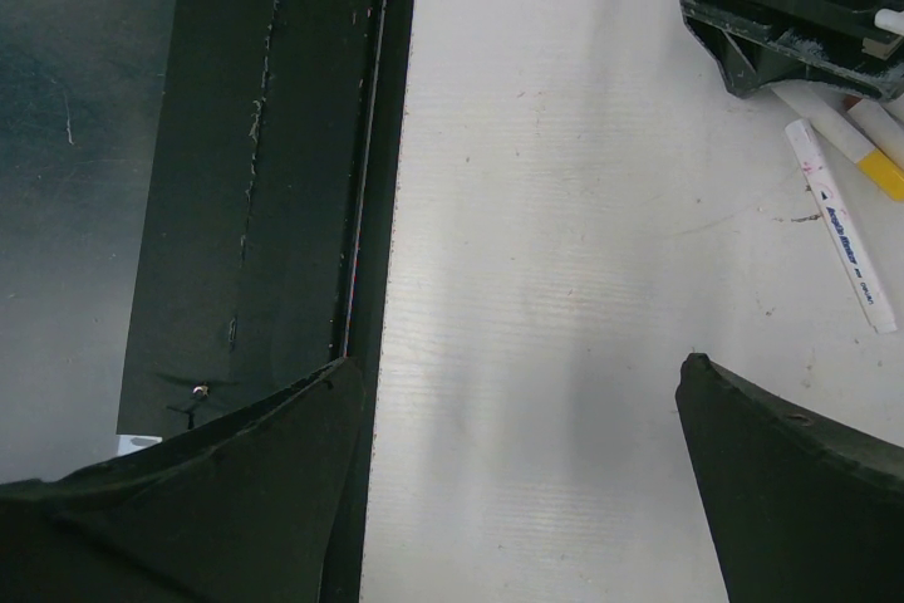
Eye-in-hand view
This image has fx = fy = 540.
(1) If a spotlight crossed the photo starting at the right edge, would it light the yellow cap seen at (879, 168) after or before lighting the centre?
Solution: before
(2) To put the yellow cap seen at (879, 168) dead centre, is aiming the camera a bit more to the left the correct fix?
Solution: no
